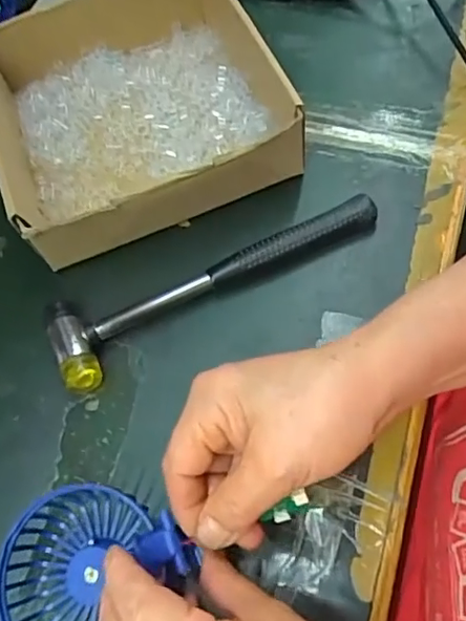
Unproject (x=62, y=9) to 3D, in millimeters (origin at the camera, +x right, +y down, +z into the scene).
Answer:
(-134, -235, 446)

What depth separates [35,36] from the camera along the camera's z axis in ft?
1.481

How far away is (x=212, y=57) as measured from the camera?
1.560ft

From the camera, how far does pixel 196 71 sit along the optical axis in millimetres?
473

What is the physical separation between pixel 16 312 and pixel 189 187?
0.495ft

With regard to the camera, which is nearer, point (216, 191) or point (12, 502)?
point (12, 502)

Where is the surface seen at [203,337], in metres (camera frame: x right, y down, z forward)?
(-0.020, 0.017, 0.385)

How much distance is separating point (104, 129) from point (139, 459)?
25.9 cm

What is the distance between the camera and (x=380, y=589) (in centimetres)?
32.0

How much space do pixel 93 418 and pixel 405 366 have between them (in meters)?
0.198

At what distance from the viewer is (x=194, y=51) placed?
47.9 cm

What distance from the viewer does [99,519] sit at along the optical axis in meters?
0.332

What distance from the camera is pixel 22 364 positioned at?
0.394m

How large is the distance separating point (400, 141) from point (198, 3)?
0.201m

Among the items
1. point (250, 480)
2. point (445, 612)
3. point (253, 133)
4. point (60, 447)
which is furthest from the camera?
point (253, 133)

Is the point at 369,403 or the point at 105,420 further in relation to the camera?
the point at 105,420

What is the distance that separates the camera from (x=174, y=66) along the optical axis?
475mm

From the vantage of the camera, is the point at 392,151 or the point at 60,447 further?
the point at 392,151

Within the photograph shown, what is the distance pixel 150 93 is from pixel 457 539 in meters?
0.381

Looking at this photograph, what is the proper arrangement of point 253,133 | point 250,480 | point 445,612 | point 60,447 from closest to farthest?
point 250,480, point 445,612, point 60,447, point 253,133

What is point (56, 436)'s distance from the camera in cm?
37.0

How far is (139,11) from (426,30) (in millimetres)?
247

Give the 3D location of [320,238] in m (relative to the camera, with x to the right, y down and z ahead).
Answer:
(0.060, -0.049, 0.397)
